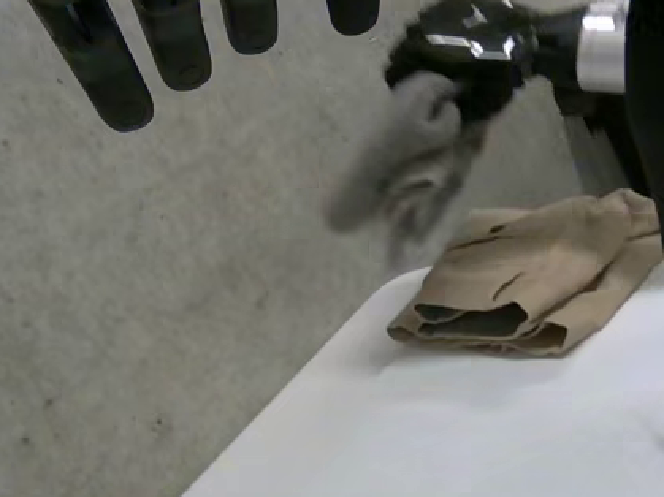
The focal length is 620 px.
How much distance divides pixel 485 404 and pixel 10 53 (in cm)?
59.2

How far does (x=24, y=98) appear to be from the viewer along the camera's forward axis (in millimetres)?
669

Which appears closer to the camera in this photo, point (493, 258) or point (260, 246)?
point (493, 258)

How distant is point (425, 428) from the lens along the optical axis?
0.529 metres

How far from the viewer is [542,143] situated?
151.1 centimetres

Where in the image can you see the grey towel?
[392,178]

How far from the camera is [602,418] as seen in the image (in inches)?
16.42

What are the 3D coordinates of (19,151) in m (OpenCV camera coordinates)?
(-0.316, -0.099, 0.652)

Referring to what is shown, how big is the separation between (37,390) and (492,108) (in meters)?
0.496

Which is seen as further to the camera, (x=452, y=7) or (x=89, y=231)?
(x=89, y=231)

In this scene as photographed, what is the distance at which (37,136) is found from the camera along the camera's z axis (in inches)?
26.31

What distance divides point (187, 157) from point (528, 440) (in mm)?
539

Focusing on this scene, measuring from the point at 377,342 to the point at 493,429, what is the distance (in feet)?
1.011

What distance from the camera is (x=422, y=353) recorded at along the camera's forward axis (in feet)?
2.191

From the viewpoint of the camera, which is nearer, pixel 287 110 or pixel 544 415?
pixel 544 415

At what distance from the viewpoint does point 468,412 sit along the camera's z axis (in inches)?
20.18

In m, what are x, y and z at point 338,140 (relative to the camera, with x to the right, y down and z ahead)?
(0.011, -0.172, 0.994)

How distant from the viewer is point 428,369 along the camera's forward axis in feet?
2.052

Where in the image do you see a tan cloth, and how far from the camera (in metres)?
(528,279), 0.545 metres
